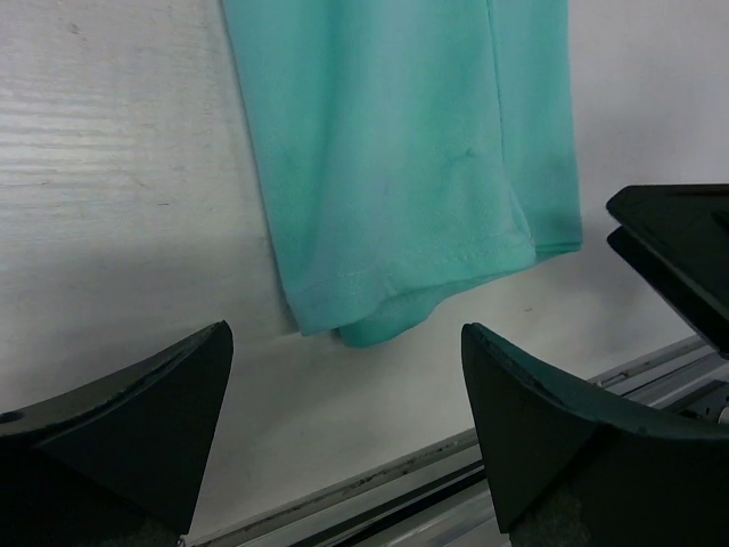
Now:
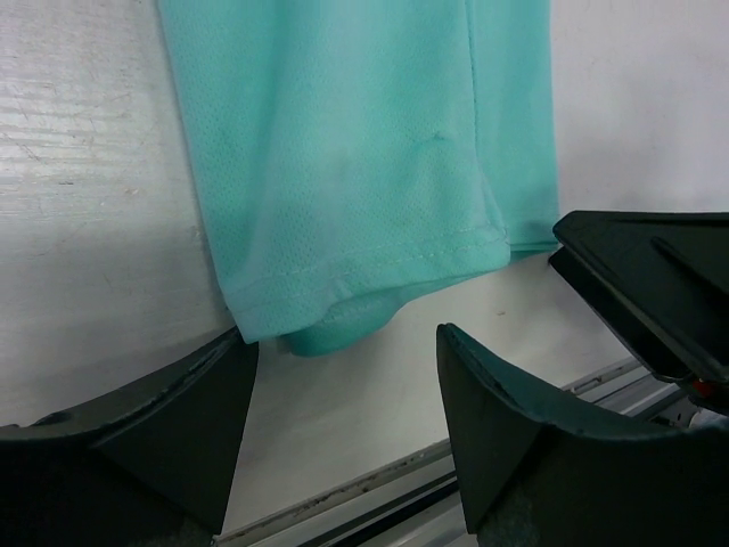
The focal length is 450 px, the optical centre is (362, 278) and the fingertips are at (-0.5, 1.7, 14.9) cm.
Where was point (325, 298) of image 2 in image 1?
[375, 296]
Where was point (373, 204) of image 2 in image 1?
[413, 214]
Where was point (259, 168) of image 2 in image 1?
[316, 186]
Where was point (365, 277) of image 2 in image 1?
[408, 277]
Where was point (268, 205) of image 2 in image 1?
[325, 218]
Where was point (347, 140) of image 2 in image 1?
[391, 160]
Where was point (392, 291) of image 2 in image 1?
[431, 289]
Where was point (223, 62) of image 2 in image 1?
[287, 99]
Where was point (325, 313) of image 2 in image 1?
[375, 309]
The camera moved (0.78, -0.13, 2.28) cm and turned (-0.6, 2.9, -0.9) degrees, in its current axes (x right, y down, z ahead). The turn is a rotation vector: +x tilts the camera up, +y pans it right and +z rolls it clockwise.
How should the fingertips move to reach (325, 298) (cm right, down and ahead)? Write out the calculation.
In image 1: (375, 296)
Lens distortion: small
Without the rotation = (375, 296) rotated by (0.6, -2.9, 0.9) degrees = (352, 291)
Shift in x = 352 − 325 = 27 px
Pixels from centre = 352 − 362 = -10 px
Depth = (focal length × move right − pixels from centre × move ahead) / shift = (450 × 0.78 − (-10) × 2.28) / 27 = (351 − (-22.8)) / 27 = 373.8 / 27 = 13.8 cm
Right of the camera = (x − centre x) × depth / focal length = (325 − 362) × 13.8 / 450 = -1.1 cm
Down from the camera = (y − centre y) × depth / focal length = (298 − 278) × 13.8 / 450 = 0.6 cm
From the fingertips = (right, down, depth) − fingertips = (-1.1, 0.6, 13.8) − (-0.5, 1.7, 14.9) = (-0.6, -1.1, -1.1) cm
Between the fingers? maybe
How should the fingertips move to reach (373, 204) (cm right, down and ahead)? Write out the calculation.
In image 1: (413, 214)
Lens distortion: small
Without the rotation = (413, 214) rotated by (0.6, -2.9, 0.9) degrees = (391, 210)
Shift in x = 391 − 373 = 18 px
Pixels from centre = 391 − 362 = 29 px
Depth = (focal length × move right − pixels from centre × move ahead) / shift = (450 × 0.78 − 29 × 2.28) / 18 = (351 − 66.12) / 18 = 284.88 / 18 = 15.8 cm
Right of the camera = (x − centre x) × depth / focal length = (373 − 362) × 15.8 / 450 = 0.4 cm
Down from the camera = (y − centre y) × depth / focal length = (204 − 278) × 15.8 / 450 = -2.6 cm
From the fingertips = (right, down, depth) − fingertips = (0.4, -2.6, 15.8) − (-0.5, 1.7, 14.9) = (0.9, -4.3, 0.9) cm
Between the fingers? no
